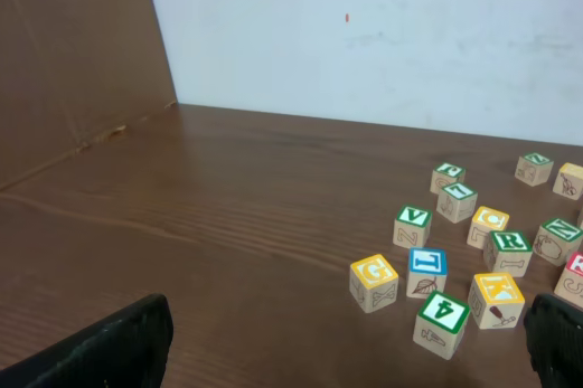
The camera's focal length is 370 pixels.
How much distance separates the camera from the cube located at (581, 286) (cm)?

The depth is 29.2cm.

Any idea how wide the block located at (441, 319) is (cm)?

Probably around 3.3cm.

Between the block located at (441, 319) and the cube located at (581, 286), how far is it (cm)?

approx 12.9cm

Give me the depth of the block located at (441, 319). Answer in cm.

About 25.6cm from the camera.

